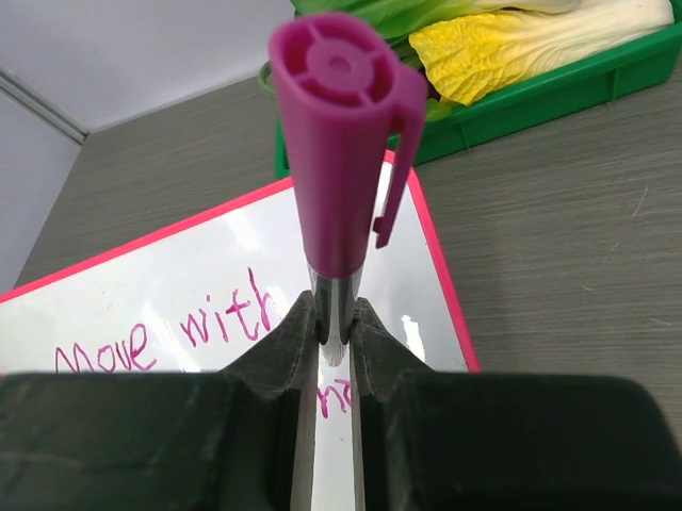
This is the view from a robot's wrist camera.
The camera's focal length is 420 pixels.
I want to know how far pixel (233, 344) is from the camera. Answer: I'd say 249 mm.
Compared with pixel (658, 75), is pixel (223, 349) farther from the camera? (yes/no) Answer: no
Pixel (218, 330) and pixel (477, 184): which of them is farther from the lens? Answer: Pixel (477, 184) lies farther out.
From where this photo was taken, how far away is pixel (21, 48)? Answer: Maybe 692 mm.
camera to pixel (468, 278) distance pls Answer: That's 346 mm.
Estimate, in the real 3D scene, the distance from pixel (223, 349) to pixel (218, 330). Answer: Estimated: 12 mm.
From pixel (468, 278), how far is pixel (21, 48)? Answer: 814 mm or so.
